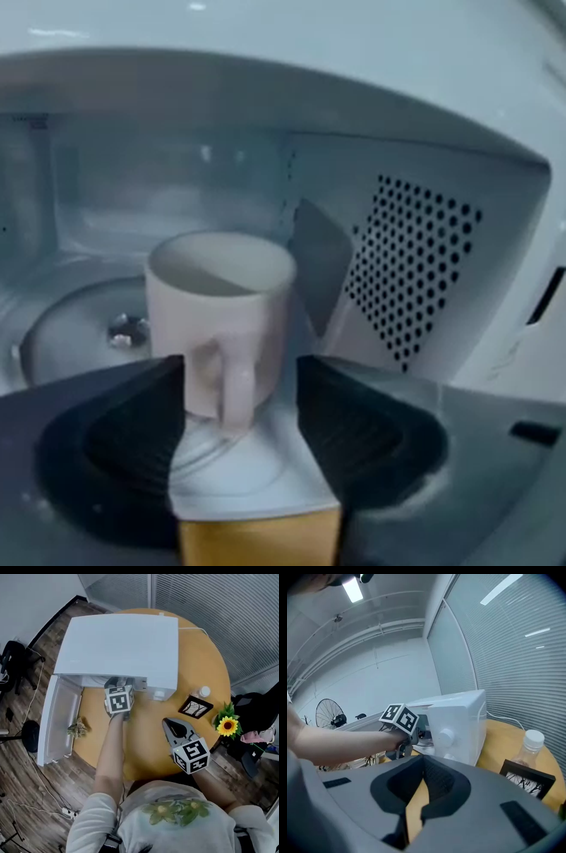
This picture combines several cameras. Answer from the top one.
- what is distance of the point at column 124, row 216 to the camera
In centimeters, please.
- 27.2 cm
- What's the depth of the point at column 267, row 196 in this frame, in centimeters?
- 29.6 cm
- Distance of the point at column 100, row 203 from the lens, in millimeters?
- 254 mm
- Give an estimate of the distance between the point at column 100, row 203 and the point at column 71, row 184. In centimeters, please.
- 4.4 cm
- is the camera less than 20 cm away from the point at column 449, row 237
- yep
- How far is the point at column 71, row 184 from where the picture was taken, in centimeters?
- 23.0 cm
